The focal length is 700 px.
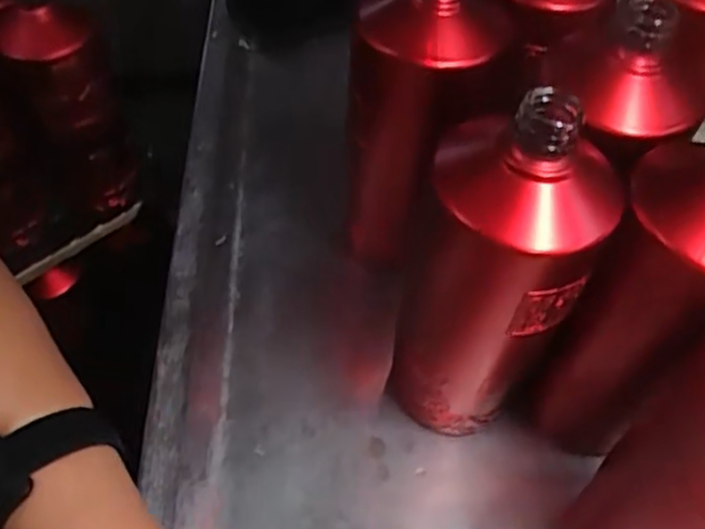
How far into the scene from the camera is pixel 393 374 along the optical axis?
0.41 meters

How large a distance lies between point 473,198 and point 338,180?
0.715 ft

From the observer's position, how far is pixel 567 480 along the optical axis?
407mm

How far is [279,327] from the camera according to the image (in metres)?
0.46

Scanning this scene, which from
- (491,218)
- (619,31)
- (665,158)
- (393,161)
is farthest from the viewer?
(393,161)

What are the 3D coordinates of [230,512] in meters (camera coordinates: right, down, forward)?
(-0.066, 0.135, 0.380)

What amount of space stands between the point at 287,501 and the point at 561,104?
0.25 meters

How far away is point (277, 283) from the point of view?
0.48 metres

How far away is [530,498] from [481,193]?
0.675 ft

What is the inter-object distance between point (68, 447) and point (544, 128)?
0.810 ft

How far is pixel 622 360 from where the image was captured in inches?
13.82

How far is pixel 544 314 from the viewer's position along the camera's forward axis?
1.026ft

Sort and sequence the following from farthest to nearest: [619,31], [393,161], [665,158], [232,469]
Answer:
[393,161], [232,469], [619,31], [665,158]

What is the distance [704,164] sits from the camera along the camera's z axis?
0.30 metres

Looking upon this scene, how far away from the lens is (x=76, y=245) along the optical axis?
0.66m

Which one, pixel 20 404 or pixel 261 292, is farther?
pixel 261 292

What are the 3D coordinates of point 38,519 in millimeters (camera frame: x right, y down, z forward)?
(-130, 105, 287)

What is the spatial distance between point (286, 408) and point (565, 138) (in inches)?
9.27

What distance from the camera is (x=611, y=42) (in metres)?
0.35

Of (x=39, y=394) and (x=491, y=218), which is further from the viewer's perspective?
(x=39, y=394)

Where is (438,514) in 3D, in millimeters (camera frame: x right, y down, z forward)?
(48, 139, 386)

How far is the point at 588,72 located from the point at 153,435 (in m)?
0.31

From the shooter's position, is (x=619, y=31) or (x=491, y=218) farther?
(x=619, y=31)
